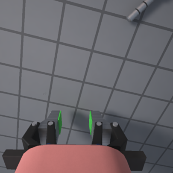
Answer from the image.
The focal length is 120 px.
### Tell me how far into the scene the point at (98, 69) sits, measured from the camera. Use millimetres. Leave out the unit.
130

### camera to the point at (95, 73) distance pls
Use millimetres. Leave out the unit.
132

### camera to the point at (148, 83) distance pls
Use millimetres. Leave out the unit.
140

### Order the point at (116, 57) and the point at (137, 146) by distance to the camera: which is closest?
point at (116, 57)

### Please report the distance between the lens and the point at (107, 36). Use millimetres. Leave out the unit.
117

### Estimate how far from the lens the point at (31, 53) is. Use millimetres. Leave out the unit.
119

